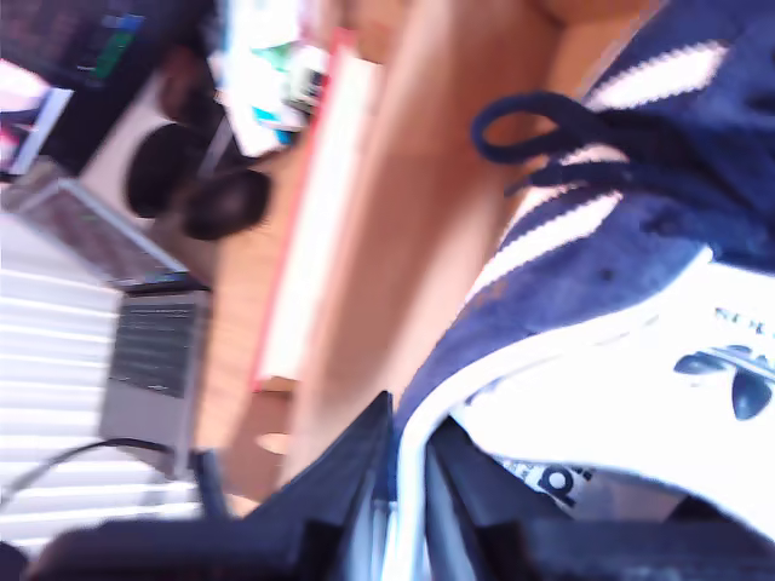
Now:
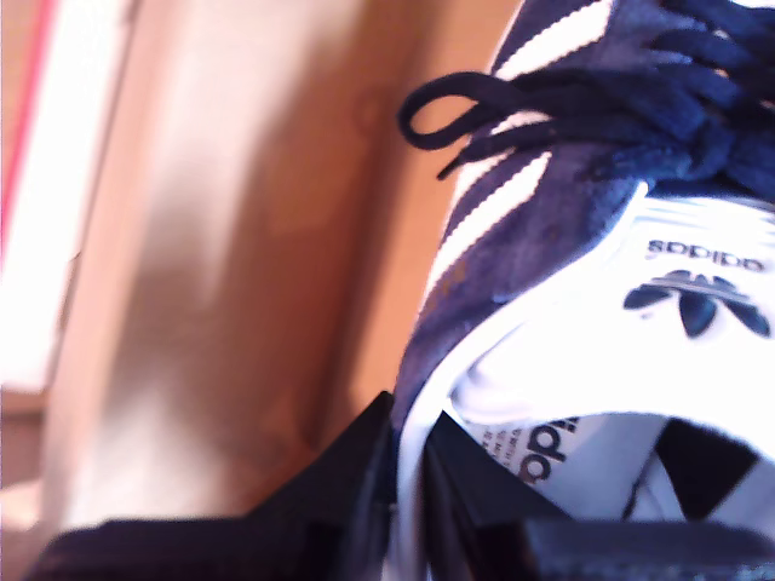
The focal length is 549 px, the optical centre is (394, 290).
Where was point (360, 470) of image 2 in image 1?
on the gripper
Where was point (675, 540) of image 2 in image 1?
on the gripper
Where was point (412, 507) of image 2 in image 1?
moved
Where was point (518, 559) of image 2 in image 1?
on the gripper
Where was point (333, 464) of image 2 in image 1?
on the gripper
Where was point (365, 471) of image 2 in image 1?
on the gripper
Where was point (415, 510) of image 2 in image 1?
moved
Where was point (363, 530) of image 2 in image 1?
on the gripper
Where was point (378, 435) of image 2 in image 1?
on the gripper
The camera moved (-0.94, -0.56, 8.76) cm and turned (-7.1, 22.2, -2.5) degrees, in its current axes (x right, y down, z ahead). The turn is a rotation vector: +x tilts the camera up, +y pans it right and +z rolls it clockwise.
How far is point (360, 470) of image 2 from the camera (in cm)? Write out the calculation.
Match in image 1: it moves with the camera, so can't triangulate
Estimated depth ≈ 9.2 cm
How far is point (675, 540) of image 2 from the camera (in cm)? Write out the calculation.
Match in image 1: it moves with the camera, so can't triangulate
Estimated depth ≈ 5.5 cm
